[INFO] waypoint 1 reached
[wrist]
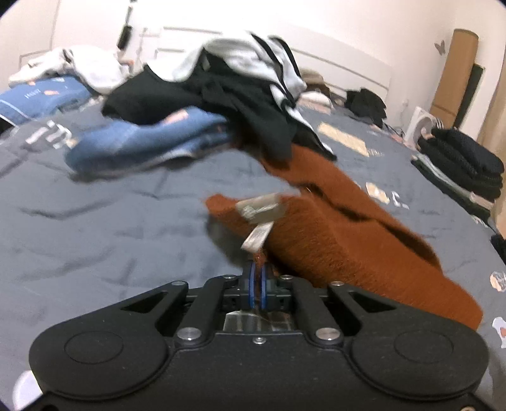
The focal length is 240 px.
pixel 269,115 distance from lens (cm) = 38
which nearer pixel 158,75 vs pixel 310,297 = pixel 310,297
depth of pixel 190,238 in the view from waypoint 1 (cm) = 21
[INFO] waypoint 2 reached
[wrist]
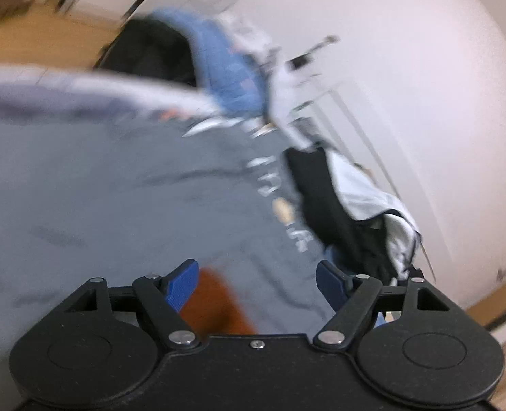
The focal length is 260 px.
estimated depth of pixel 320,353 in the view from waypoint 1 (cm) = 5
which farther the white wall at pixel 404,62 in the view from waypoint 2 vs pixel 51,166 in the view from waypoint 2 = white wall at pixel 404,62 in the view from waypoint 2
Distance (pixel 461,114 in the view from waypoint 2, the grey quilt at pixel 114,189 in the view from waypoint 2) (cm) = 210
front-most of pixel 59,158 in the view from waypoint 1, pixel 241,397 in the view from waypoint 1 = pixel 241,397 in the view from waypoint 1
